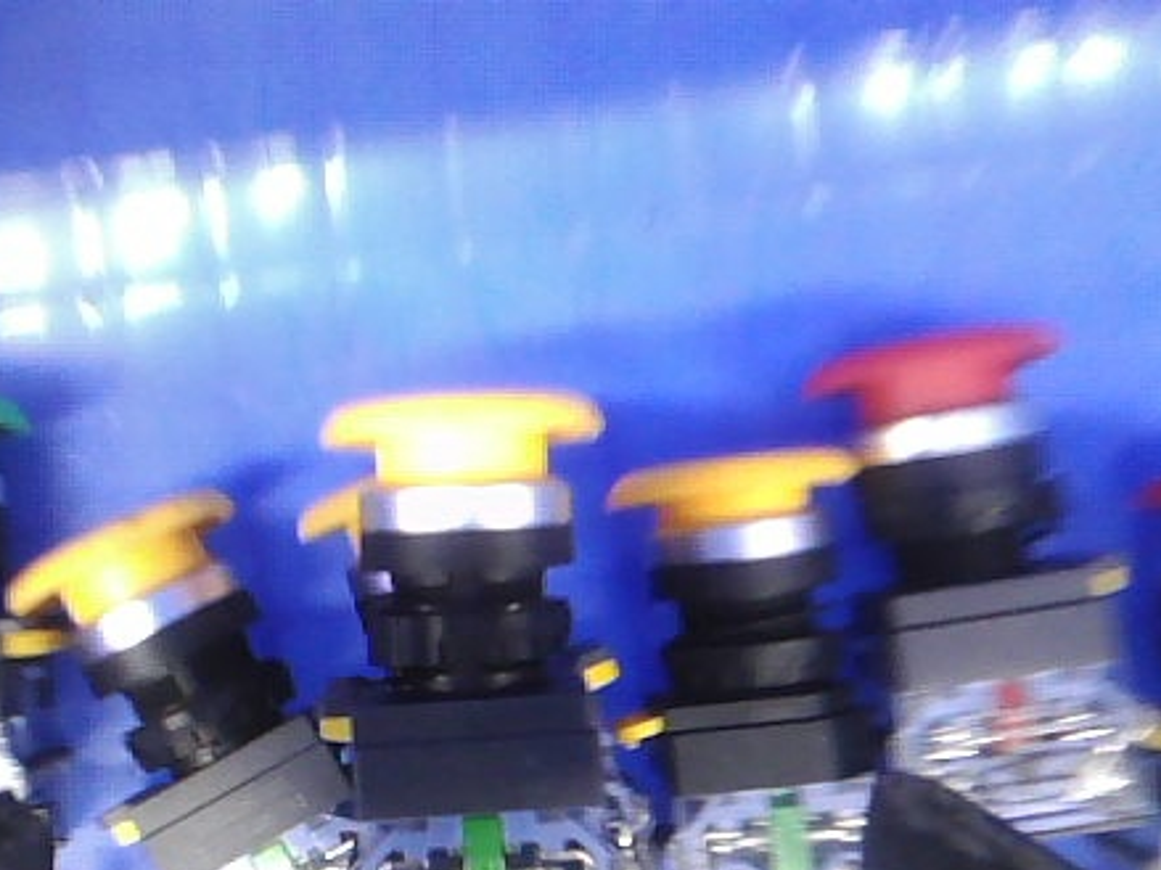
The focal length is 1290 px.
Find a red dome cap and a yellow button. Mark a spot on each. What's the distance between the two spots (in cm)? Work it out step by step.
Red dome cap: at (961, 368), depth ≈ 19.3 cm
Yellow button: at (696, 495), depth ≈ 19.8 cm
Offset across the image ≈ 4.2 cm
Depth offset = 19.8 − 19.3 = 0.5 cm
Distance = √(offset across the image² + depth offset²) = √(4.2² + 0.5²) = 4.2 cm
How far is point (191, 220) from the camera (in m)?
0.232
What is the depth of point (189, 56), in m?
0.234
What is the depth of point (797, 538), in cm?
19.4
